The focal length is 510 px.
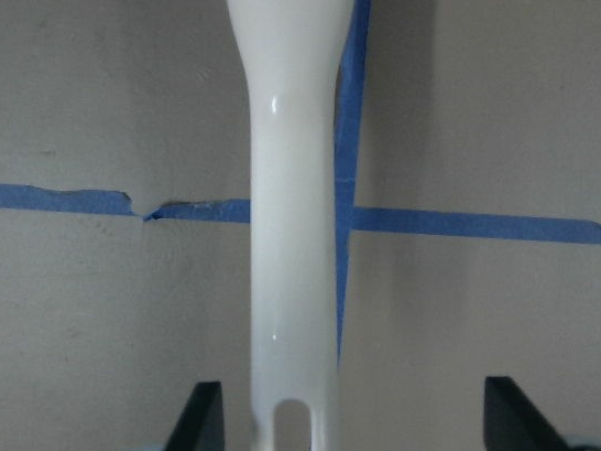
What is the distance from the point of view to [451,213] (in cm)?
20.3

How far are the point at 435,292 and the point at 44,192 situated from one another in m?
0.164

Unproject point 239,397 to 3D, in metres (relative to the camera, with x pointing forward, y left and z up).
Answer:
(0.232, 0.027, -0.077)

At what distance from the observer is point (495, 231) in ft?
0.673

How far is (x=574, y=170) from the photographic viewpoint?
0.197 meters

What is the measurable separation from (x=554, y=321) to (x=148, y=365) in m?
0.177

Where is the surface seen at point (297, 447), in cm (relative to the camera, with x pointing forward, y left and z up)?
(23.9, 0.1, -10.3)

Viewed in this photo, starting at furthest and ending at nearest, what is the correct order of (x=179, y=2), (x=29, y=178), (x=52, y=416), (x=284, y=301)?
(x=52, y=416)
(x=29, y=178)
(x=179, y=2)
(x=284, y=301)

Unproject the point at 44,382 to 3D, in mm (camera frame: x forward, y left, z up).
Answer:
(232, 114, -70)

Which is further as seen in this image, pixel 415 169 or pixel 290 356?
pixel 415 169

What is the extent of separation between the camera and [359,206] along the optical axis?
20.3cm

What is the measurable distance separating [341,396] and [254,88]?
0.150m

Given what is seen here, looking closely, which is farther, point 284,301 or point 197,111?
point 197,111

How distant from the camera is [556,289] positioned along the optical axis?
0.212 m

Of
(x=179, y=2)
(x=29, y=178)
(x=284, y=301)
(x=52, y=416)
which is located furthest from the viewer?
(x=52, y=416)

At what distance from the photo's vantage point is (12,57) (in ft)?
0.622

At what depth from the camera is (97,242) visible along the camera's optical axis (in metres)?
0.211

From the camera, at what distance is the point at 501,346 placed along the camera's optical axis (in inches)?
8.70

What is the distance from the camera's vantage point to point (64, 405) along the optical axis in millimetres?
235

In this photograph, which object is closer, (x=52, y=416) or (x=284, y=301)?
(x=284, y=301)

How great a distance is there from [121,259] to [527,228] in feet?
0.546

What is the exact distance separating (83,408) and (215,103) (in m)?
0.151

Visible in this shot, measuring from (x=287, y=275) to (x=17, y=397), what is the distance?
6.83 inches
